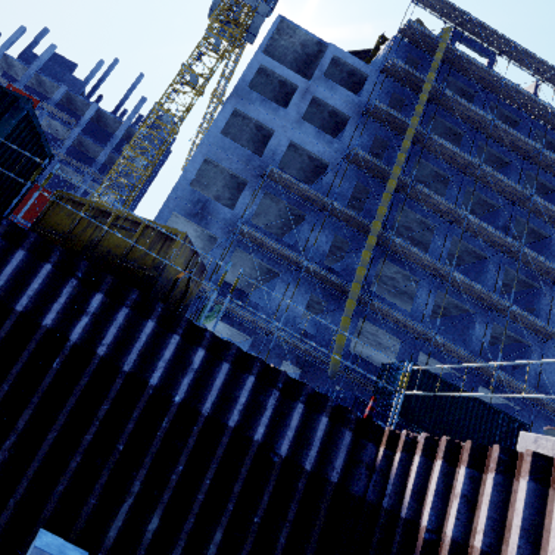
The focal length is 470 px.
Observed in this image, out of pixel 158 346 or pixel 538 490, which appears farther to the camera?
pixel 158 346

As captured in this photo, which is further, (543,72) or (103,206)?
(543,72)

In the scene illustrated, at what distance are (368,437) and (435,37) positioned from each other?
32.0 meters

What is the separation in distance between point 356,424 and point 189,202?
1872 cm

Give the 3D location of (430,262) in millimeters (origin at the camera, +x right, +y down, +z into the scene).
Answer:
(8708, -1072, 28751)

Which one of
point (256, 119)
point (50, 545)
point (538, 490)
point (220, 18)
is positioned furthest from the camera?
point (220, 18)

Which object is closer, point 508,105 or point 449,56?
point 449,56

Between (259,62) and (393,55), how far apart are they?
29.9 ft

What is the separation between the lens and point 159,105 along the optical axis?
37.9 meters

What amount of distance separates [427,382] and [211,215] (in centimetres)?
1327

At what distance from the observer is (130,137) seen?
52.4m

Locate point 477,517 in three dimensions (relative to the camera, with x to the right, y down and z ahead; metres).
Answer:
(2.48, 2.98, 6.88)

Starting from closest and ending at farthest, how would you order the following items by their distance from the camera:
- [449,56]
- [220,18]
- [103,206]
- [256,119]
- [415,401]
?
1. [103,206]
2. [415,401]
3. [256,119]
4. [449,56]
5. [220,18]

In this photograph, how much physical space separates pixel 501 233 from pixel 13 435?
2964cm

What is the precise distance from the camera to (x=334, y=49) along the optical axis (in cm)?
3144

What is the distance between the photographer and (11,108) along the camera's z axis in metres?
8.87

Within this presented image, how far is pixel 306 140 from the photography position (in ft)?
95.3

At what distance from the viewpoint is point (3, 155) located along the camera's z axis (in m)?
9.20

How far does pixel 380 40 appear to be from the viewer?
3440 centimetres

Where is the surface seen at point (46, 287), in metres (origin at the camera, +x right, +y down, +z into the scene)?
(-3.92, 0.16, 7.68)

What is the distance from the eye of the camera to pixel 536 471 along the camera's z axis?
6.31m

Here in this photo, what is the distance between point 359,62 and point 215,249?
57.5ft

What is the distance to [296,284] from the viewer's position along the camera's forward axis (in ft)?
81.6
